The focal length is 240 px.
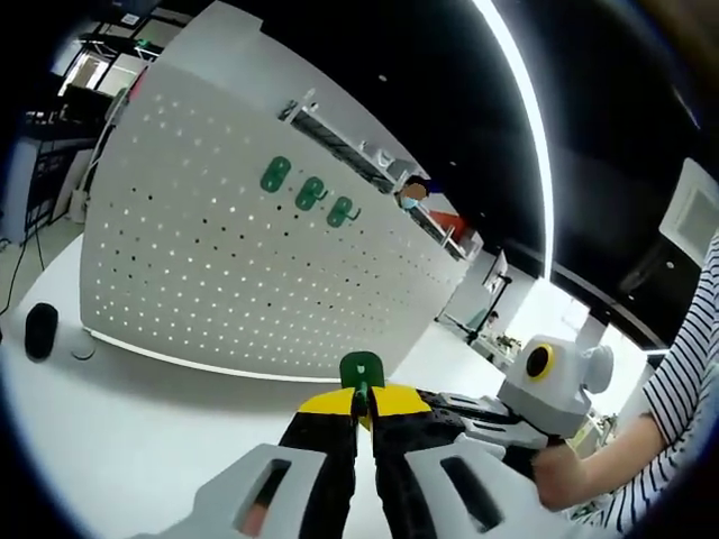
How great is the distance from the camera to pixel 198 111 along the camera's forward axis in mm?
161

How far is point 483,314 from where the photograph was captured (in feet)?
6.496

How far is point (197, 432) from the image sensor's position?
7.86 inches

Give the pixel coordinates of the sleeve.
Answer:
(685, 387)

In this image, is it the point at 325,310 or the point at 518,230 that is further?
the point at 518,230

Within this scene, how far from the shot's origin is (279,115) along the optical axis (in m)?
2.091

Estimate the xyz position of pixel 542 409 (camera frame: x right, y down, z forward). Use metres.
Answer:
(0.115, 0.084, 0.101)

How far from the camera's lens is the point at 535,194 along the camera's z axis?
2510 millimetres

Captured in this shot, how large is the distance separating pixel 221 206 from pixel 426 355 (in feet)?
3.356

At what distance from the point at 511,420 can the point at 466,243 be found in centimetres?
491.9

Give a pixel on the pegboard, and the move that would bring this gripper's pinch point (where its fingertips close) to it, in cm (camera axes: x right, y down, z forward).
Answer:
(247, 264), offset (-14.3, -6.6, 15.5)

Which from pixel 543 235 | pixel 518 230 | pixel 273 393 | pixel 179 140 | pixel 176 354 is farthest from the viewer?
pixel 518 230

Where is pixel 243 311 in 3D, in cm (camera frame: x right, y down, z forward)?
(-16.7, 4.9, 30.5)

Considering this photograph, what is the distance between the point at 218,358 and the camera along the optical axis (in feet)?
1.026

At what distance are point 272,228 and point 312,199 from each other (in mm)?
63

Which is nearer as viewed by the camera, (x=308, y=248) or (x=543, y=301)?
(x=308, y=248)

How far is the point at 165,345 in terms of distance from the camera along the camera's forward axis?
0.251m

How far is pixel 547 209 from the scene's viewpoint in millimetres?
2115

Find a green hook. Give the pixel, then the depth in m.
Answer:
[360, 370], 0.120 m

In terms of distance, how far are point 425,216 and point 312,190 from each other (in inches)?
134.72
